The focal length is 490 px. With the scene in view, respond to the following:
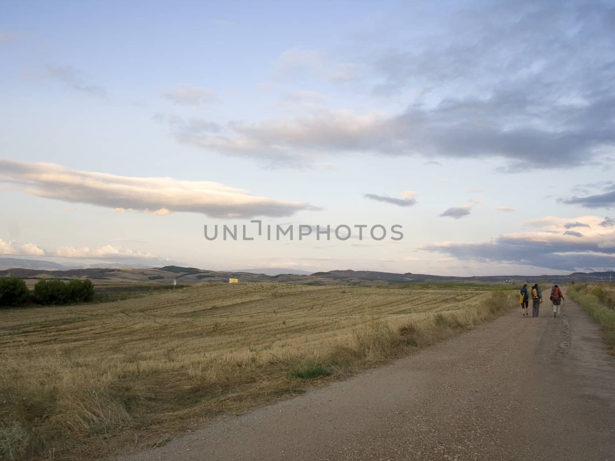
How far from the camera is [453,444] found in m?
5.71

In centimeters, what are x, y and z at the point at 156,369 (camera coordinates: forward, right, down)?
(1176, -365, 337)

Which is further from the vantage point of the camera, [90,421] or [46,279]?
[46,279]

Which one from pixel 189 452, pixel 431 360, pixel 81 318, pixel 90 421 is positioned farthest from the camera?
pixel 81 318

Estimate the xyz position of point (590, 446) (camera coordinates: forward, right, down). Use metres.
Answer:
(5.74, 3.30, 2.52)

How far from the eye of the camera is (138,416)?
273 inches

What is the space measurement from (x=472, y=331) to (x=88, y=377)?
1382cm

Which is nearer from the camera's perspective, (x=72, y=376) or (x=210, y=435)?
(x=210, y=435)

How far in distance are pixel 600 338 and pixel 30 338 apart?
90.8ft

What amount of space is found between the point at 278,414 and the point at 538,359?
808 cm

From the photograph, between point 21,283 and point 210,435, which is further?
point 21,283

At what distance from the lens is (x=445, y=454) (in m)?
5.39

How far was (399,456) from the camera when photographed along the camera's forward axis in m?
5.31

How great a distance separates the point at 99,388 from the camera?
7611mm

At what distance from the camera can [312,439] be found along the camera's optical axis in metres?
5.84

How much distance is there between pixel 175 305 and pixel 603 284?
178 feet

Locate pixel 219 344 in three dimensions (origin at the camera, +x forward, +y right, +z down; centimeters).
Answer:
(2177, -394, 511)

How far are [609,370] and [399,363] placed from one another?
4.50 m

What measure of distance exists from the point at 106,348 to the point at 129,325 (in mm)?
9098

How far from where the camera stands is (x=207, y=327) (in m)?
30.6

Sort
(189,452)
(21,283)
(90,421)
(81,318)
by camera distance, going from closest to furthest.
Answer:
(189,452), (90,421), (81,318), (21,283)

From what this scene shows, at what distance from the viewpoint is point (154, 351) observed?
20535 mm

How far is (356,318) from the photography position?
101 feet
